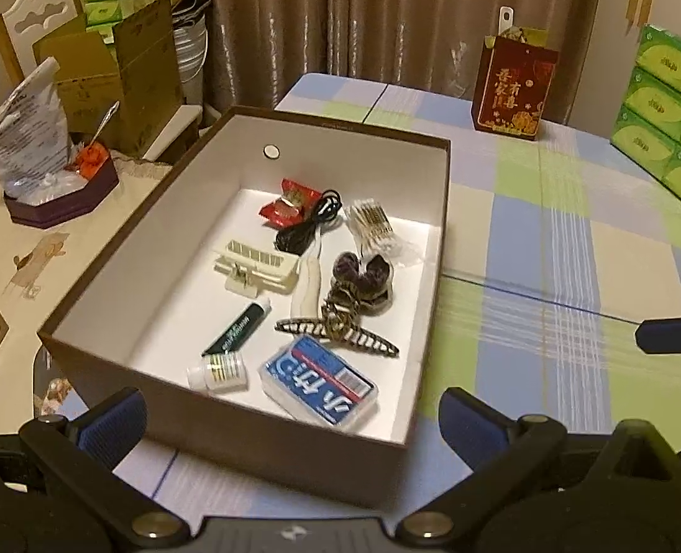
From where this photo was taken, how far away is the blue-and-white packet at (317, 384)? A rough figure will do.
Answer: about 37 cm
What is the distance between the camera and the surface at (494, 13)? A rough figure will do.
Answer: about 142 cm
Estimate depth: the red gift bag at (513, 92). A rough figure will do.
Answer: about 68 cm
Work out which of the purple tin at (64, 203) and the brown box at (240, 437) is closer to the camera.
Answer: the brown box
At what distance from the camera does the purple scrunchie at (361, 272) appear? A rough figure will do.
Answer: about 50 cm
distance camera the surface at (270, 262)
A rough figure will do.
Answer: about 48 cm
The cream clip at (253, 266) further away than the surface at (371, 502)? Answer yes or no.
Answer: yes
